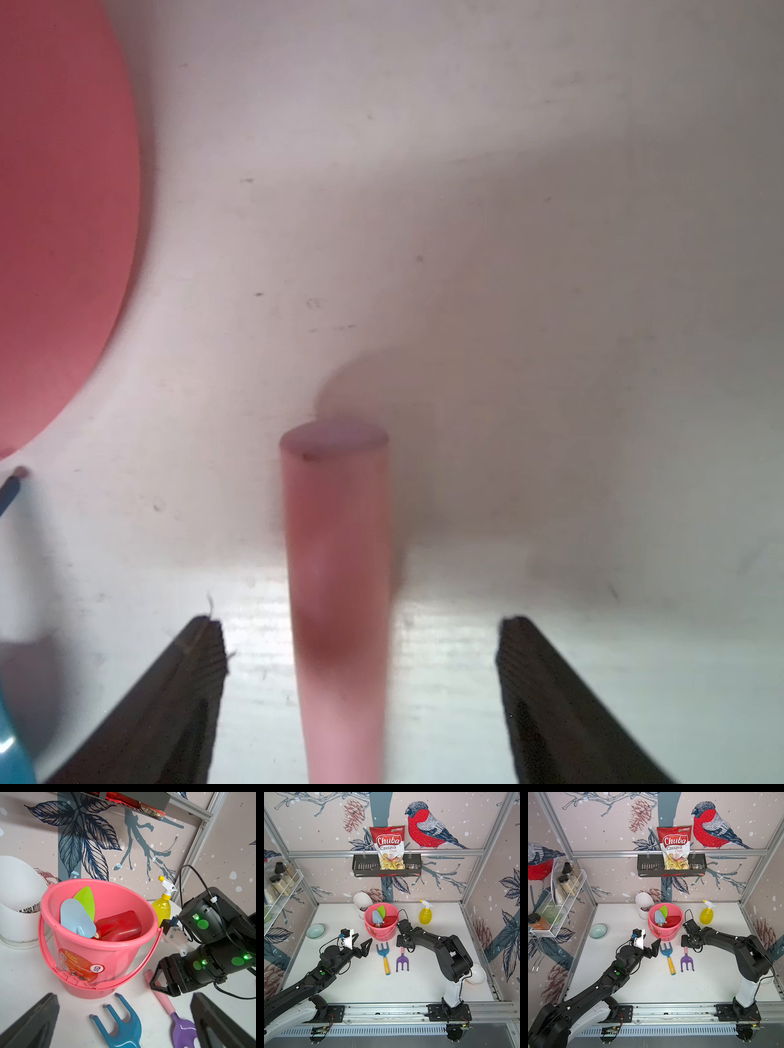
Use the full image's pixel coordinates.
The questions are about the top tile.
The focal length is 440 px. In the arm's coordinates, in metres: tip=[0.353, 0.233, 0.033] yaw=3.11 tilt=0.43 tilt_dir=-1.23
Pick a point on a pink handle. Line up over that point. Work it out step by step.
Pink handle: pixel (336, 543)
Going straight down, the gripper lands at: (365, 635)
Gap right in the image ~ -0.006 m
Gap up in the image ~ 0.020 m
Image right, in the arm's axes = (cos(yaw), sin(yaw)) = (cos(3.11), sin(3.11)) = (-1.000, 0.032)
Image up, in the arm's axes = (-sin(yaw), cos(yaw)) = (-0.032, -1.000)
Move = gap right * image right + gap up * image up = -0.006 * (-1.000, 0.032) + 0.020 * (-0.032, -1.000) = (0.005, -0.020) m
New position = tip + move = (0.353, 0.233) + (0.005, -0.020) = (0.358, 0.213) m
Distance to move = sqrt(0.005**2 + (-0.020)**2) = 0.021 m
Lined up before the move (within 0.02 m)? 0.021 >= 0.02, so no
